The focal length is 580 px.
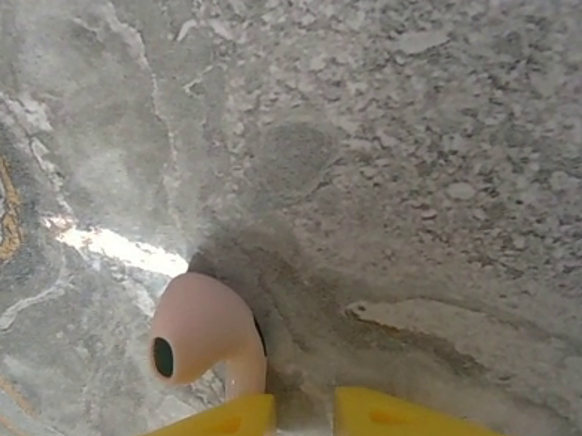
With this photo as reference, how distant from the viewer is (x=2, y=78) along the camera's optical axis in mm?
87

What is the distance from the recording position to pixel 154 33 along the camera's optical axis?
0.080m

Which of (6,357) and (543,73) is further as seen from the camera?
(6,357)

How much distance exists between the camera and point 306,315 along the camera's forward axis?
9.0cm

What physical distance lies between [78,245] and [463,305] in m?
0.061

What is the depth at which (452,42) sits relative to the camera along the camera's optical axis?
0.235ft

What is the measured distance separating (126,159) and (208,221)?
0.051 ft

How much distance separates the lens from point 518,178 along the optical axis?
2.99 inches

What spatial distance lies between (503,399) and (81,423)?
0.075 meters

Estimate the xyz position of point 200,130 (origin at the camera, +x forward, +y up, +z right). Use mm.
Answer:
(83, 13, -13)

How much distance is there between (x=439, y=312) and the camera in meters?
0.085

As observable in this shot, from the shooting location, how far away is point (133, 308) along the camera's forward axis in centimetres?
9.7

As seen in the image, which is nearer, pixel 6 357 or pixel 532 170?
pixel 532 170

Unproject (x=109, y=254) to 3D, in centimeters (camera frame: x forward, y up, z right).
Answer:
(9.4, -0.6, -2.9)

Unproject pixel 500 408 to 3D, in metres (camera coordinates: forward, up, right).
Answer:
(0.089, -0.029, 0.032)

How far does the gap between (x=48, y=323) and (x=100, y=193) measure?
0.092 ft

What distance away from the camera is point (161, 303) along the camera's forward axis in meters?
0.086

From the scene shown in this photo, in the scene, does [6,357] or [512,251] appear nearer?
[512,251]

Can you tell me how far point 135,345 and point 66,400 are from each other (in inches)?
0.81

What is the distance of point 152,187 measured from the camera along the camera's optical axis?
88 millimetres

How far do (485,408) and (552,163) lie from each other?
3.9 centimetres
